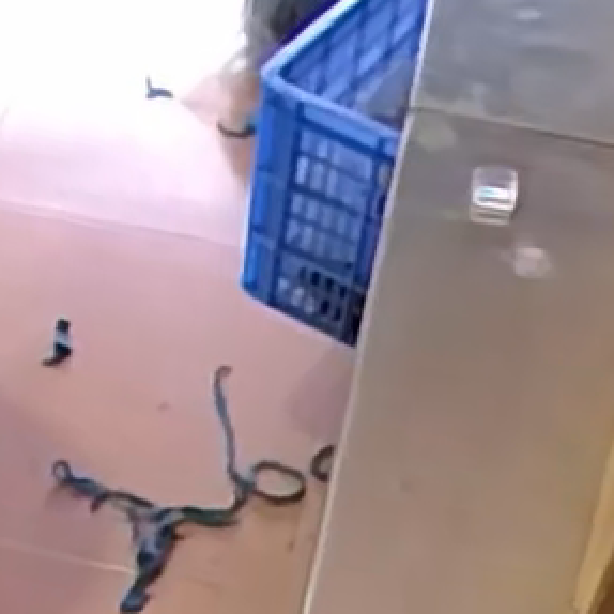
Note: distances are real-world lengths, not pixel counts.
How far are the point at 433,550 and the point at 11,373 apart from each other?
1270 mm

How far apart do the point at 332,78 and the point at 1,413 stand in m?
0.53

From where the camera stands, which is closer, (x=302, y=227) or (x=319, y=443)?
(x=302, y=227)

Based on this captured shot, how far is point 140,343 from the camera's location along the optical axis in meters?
1.69

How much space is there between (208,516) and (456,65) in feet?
3.04

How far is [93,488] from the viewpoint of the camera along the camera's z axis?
1.51m

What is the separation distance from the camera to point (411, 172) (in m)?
0.58

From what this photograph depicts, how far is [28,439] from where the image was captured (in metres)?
1.56

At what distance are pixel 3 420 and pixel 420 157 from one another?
1096 millimetres

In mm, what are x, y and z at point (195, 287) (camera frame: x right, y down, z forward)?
(-140, -24, 1770)

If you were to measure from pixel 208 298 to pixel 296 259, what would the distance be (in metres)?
0.32

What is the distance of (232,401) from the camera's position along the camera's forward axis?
1638mm

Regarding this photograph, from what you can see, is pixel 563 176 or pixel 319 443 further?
pixel 319 443

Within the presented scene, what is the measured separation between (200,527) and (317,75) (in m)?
0.49

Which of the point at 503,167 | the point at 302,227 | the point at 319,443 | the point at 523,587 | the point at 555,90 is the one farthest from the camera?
the point at 319,443

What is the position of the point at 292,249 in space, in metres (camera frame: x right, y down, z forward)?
(-0.016, -0.059, 1.448)

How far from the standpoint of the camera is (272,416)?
161.8 centimetres

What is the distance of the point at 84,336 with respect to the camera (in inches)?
66.39

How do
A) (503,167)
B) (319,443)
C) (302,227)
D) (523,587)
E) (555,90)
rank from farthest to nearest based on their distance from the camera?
(319,443) > (302,227) > (555,90) > (503,167) > (523,587)

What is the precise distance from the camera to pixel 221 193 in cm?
213.9

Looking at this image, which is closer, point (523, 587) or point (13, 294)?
point (523, 587)

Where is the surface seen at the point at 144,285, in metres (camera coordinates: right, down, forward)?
(-0.207, -0.027, 1.783)

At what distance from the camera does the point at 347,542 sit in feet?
1.46
